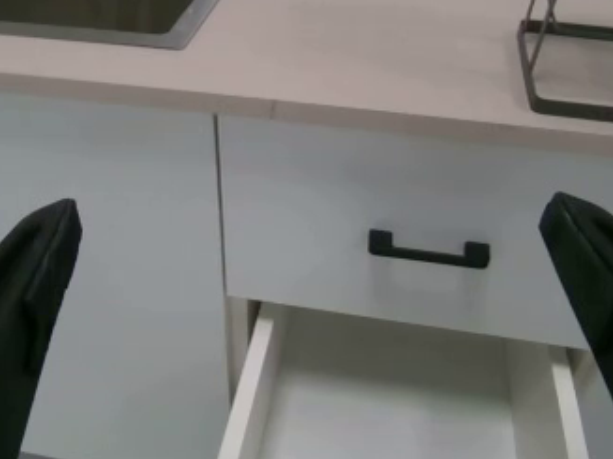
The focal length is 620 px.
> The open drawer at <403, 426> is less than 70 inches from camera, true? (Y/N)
Y.
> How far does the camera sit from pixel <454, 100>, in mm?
Pixel <454, 100> sits about 474 millimeters away.
